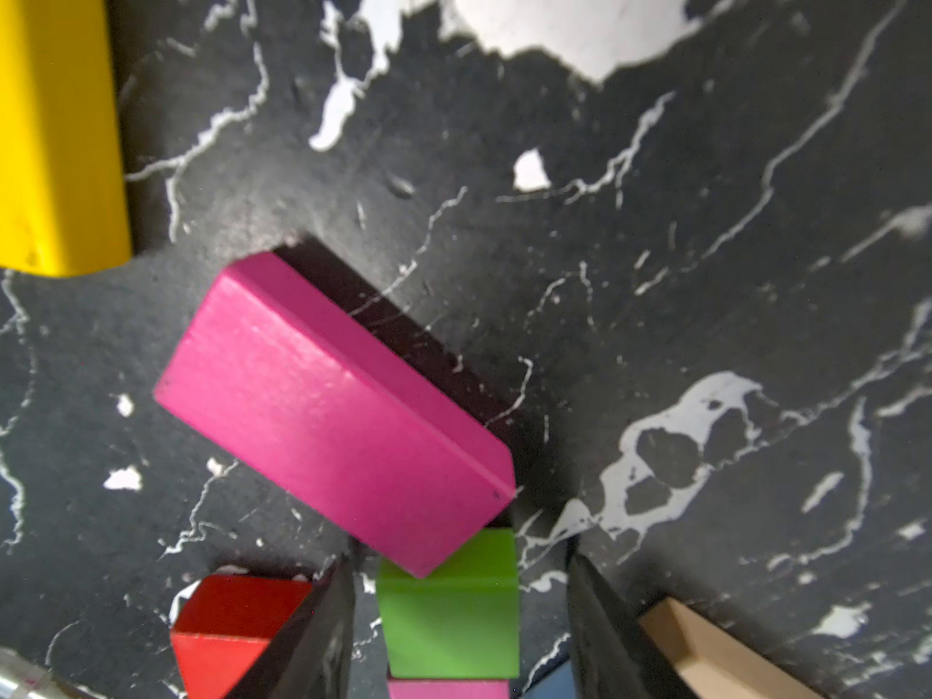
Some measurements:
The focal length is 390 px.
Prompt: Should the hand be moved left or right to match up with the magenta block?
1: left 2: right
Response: 1

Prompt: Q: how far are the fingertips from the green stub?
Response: 0.5 inches

